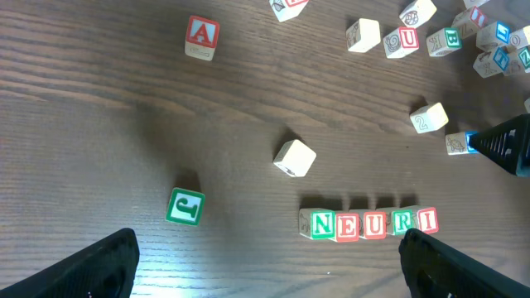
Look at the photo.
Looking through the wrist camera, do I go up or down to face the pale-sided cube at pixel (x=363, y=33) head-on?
Up.
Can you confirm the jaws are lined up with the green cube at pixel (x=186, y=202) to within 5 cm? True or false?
False.
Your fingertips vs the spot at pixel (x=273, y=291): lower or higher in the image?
Higher.
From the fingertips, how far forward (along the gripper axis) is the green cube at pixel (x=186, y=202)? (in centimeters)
Roughly 13.1 cm.
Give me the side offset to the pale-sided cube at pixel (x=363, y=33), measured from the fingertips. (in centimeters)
Right 12.0 cm.
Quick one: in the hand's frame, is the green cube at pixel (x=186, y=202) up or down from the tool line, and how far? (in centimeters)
Down 8.1 cm.
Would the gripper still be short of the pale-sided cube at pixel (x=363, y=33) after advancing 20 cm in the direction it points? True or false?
True.
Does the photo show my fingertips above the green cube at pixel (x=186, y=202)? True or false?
False.
